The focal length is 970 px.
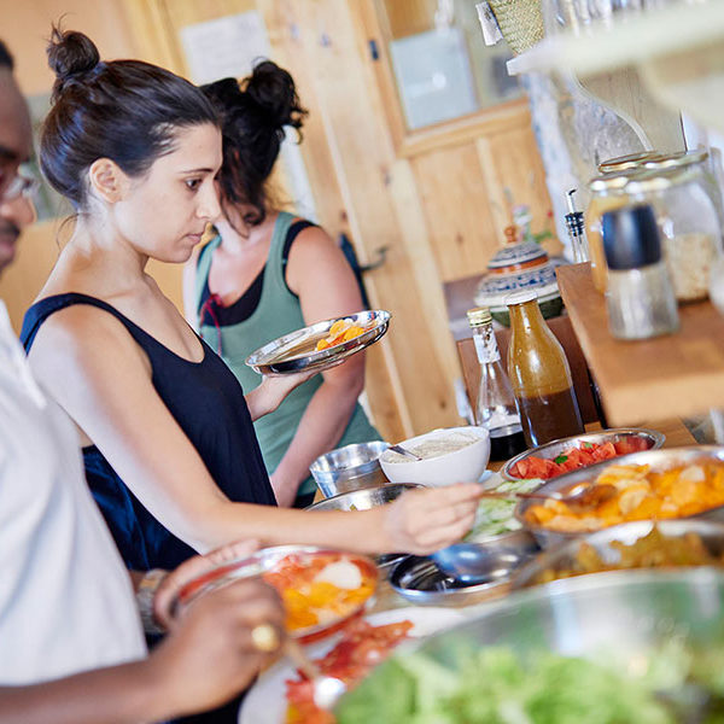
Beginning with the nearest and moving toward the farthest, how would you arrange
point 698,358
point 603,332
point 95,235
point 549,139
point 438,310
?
point 698,358 < point 603,332 < point 95,235 < point 549,139 < point 438,310

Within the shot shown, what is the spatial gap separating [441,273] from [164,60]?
4.71ft

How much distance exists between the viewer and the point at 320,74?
370cm

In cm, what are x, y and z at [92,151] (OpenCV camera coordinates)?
(-46, -36, 164)

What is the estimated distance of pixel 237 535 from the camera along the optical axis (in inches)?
53.4

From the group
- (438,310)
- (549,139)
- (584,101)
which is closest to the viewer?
(584,101)

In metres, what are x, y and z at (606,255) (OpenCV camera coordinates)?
(0.26, -0.12, 1.05)

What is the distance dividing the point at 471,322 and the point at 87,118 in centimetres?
78

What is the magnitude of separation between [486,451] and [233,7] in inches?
113

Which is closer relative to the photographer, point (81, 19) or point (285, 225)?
point (285, 225)

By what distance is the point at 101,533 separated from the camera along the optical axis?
115 centimetres

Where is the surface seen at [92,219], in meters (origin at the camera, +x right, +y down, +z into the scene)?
(-0.47, -0.25, 1.68)

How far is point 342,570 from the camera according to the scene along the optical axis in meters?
1.19

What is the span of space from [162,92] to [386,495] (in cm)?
79

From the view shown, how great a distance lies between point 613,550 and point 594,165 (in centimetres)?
145

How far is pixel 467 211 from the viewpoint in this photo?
148 inches

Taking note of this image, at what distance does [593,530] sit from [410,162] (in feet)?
9.01

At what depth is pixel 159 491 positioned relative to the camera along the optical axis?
1395mm

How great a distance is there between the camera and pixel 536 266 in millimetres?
2238

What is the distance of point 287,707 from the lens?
3.45 feet

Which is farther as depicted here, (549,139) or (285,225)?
(549,139)

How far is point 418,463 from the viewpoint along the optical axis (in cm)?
160

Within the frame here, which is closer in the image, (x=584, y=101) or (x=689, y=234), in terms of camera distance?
(x=689, y=234)
